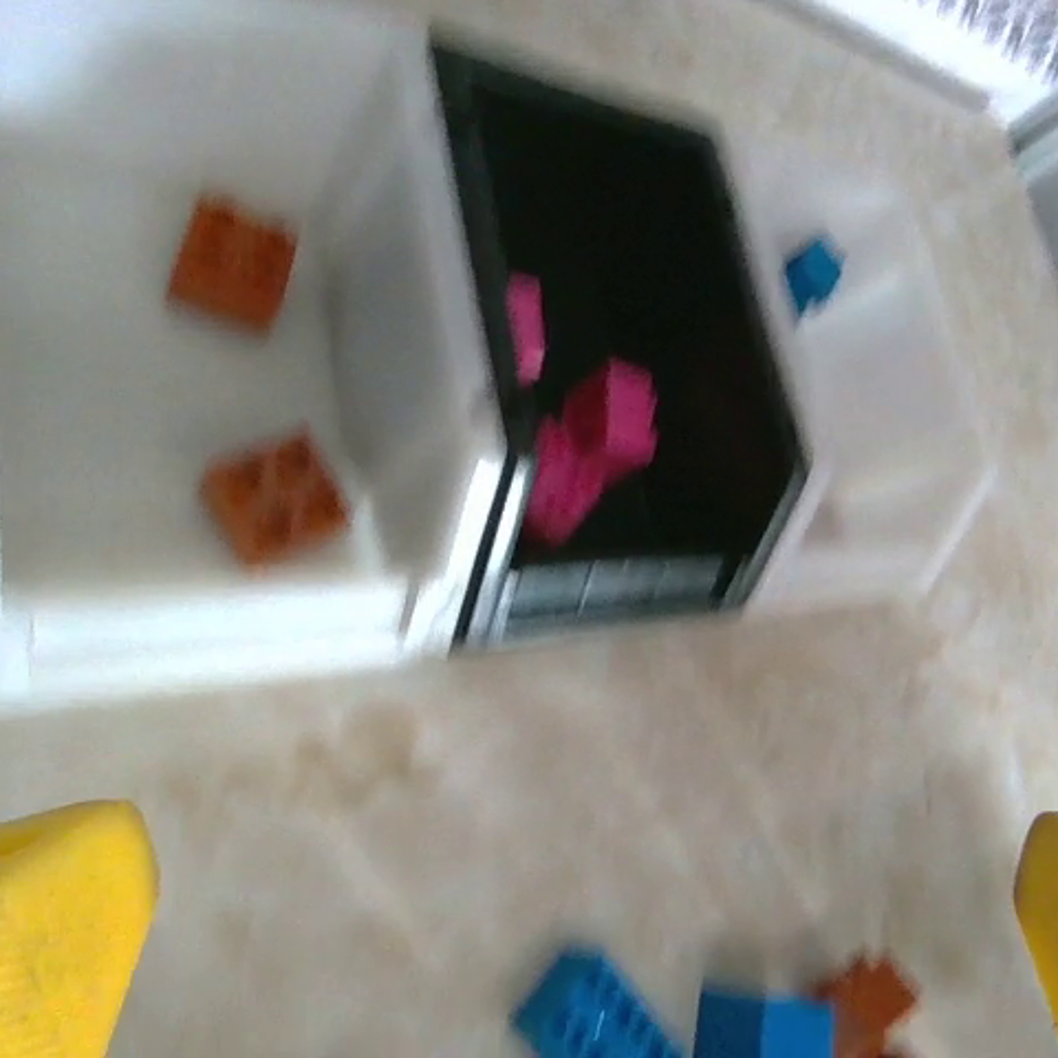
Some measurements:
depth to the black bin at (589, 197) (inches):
13.4
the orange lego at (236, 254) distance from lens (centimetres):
26.4
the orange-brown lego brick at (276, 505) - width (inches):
1.3
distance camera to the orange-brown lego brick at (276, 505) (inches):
9.9
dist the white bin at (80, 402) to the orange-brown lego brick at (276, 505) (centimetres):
6.2
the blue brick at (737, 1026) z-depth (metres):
0.281
